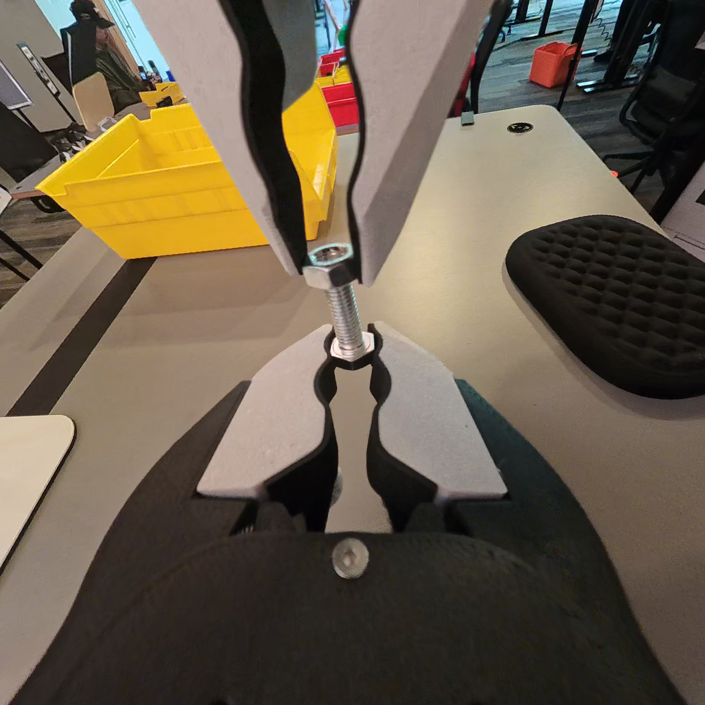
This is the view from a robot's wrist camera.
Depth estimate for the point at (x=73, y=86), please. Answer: roughly 65.0 inches
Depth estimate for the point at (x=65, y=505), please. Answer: roughly 8.6 inches
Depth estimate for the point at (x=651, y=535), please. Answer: roughly 6.3 inches
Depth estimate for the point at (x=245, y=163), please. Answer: roughly 2.7 inches
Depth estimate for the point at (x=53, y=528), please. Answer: roughly 8.2 inches
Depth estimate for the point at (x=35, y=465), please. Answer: roughly 9.3 inches
